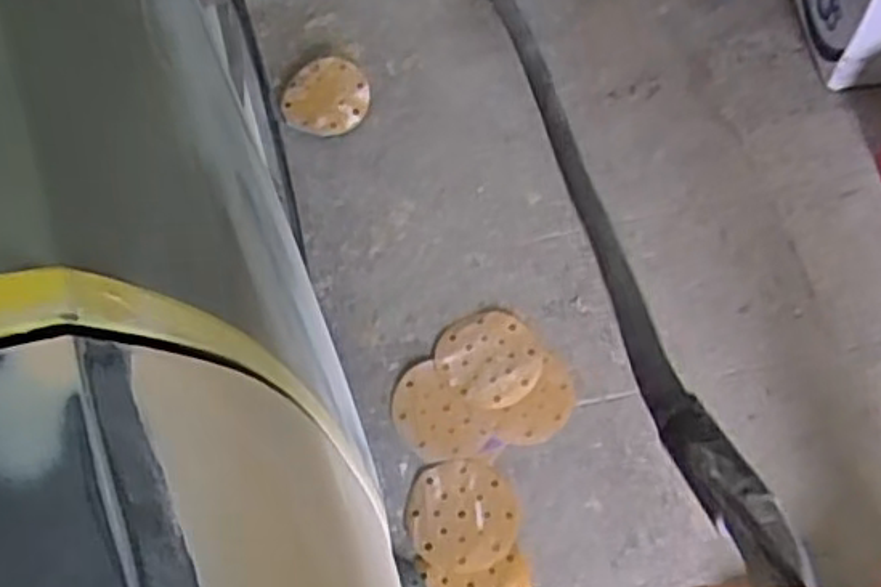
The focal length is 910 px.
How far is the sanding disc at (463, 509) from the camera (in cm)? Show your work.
Edges: (405, 515), (521, 515)
Real size: about 15.4 cm
Apparent size = 521 - 405 = 116 px
Distance from the camera = focal length * real size / apparent size = 910 * 15.4 / 116 = 120.8 cm
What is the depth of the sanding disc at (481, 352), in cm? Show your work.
Edges: (456, 320), (520, 402)
Real size: about 14.9 cm
Apparent size = sqrt((520 - 456)^2 + (402 - 320)^2) = 104 px
Distance from the camera = focal length * real size / apparent size = 910 * 14.9 / 104 = 130.4 cm
